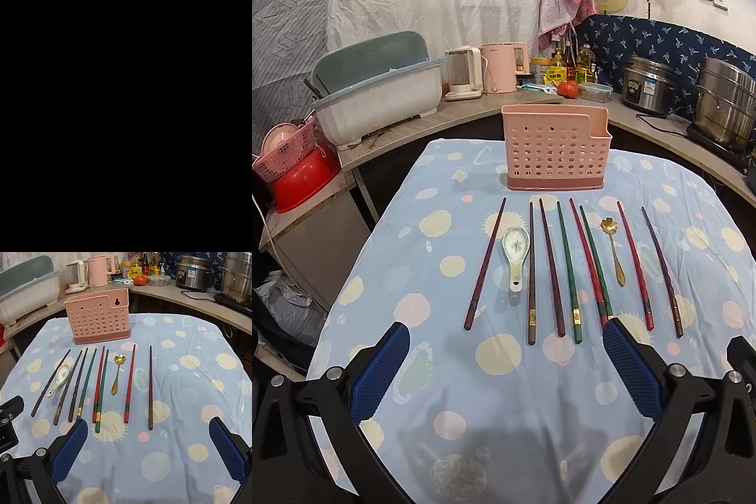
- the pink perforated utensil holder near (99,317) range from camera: 40.2 centimetres.
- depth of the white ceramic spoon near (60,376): 35.6 centimetres.
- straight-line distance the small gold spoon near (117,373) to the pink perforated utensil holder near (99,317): 17.9 centimetres.
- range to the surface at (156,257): 89.8 centimetres.
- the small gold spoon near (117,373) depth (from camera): 35.0 centimetres.
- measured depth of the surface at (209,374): 31.0 centimetres.
